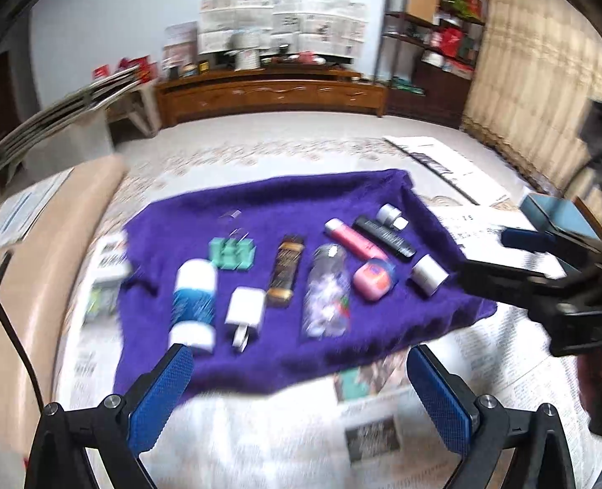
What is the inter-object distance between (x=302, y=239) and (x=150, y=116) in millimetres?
1915

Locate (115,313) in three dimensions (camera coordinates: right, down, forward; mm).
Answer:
(-189, 64, 204)

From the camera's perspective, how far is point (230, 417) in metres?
0.153

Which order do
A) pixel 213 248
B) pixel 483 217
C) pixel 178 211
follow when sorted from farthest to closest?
pixel 483 217
pixel 178 211
pixel 213 248

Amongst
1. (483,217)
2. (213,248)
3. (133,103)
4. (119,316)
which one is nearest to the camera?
(119,316)

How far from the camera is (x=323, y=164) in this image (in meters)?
0.413

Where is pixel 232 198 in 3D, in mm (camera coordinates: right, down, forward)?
(-81, -55, 294)

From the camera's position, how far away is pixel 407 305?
0.744 ft

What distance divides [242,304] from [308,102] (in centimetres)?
202.4

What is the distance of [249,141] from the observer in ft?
1.538

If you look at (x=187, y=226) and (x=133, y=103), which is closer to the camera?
(x=187, y=226)

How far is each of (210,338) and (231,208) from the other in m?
0.169

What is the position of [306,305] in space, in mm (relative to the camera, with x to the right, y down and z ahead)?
(4, 48, 201)

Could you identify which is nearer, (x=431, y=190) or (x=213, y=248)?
(x=213, y=248)

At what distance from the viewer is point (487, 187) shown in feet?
1.434

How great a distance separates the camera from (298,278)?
24.2cm

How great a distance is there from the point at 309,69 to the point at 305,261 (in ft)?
6.360

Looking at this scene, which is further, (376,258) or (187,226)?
(187,226)

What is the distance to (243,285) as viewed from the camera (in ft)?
0.763

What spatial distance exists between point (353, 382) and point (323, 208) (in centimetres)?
20.7

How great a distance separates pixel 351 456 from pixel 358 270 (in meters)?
0.162

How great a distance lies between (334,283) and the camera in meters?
0.207

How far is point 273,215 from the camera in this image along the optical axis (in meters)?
0.303
